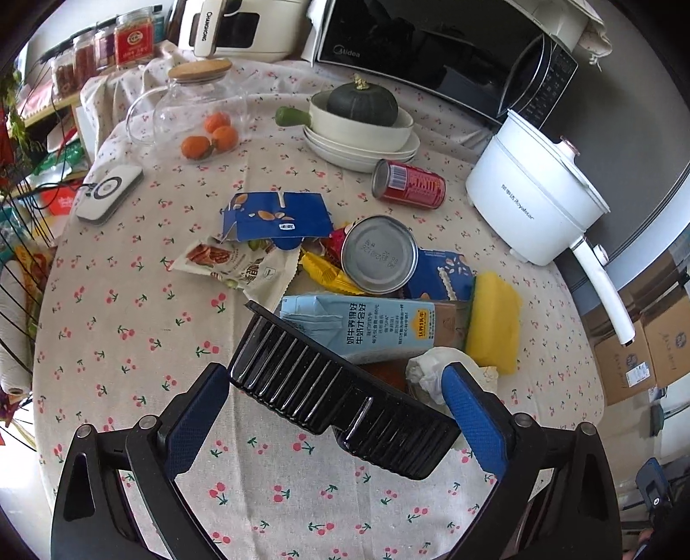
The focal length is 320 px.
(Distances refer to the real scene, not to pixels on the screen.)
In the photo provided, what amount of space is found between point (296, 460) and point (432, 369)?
0.117m

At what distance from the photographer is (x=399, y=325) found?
0.154 m

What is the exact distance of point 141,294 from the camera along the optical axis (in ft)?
0.606

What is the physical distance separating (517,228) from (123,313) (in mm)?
478

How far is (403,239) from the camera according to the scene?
0.169 metres

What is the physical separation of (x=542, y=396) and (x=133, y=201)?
20.80 inches

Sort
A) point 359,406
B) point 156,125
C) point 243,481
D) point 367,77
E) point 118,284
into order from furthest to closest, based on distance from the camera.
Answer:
point 367,77 → point 156,125 → point 118,284 → point 243,481 → point 359,406

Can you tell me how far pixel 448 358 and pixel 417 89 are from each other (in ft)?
1.513

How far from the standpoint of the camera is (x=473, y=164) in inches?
18.48

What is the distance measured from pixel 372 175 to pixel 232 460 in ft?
1.101

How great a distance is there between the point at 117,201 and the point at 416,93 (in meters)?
0.486

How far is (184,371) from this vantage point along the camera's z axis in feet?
0.552

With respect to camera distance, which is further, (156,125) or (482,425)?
(156,125)

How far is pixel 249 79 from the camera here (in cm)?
31.1

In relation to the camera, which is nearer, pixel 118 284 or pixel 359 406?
pixel 359 406

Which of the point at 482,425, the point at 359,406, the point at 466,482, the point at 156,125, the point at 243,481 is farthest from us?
the point at 156,125

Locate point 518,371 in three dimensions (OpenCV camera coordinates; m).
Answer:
(0.200, 0.090, 0.233)

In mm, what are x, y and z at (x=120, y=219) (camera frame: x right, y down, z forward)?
(-238, -79, 211)

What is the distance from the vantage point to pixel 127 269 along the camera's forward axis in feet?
0.624

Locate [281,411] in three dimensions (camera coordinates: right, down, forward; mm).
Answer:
(-22, 48, 97)

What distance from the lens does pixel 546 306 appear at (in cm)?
31.4

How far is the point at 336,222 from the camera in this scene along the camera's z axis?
0.280 m

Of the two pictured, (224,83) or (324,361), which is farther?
(224,83)
